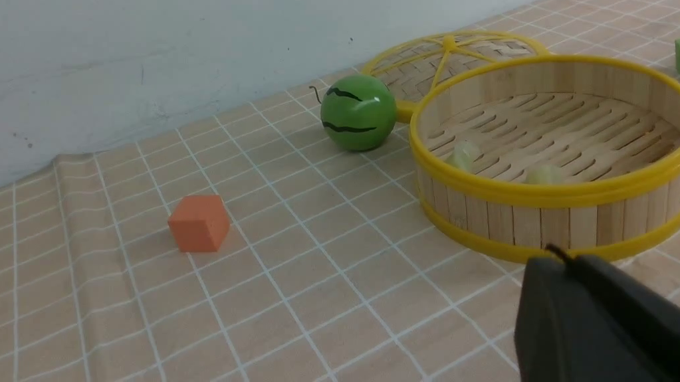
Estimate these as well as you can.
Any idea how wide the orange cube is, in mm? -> 51 mm
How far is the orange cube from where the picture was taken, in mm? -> 493 mm
